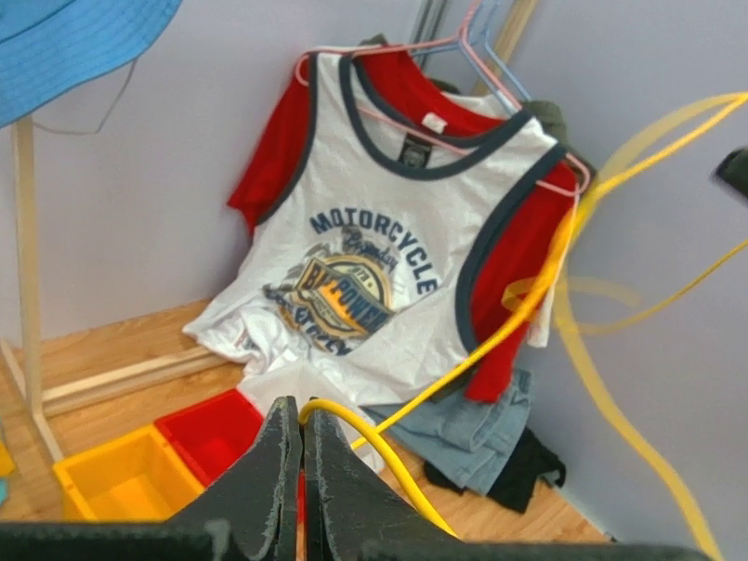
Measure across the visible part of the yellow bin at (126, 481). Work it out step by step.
Physical size: about 12.8 cm
Edges: (64, 510), (182, 461)
Apparent size = sqrt((182 - 64)^2 + (510 - 461)^2) = 128 px
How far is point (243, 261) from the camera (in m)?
0.93
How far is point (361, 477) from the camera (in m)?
0.10
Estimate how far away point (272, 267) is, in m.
0.91
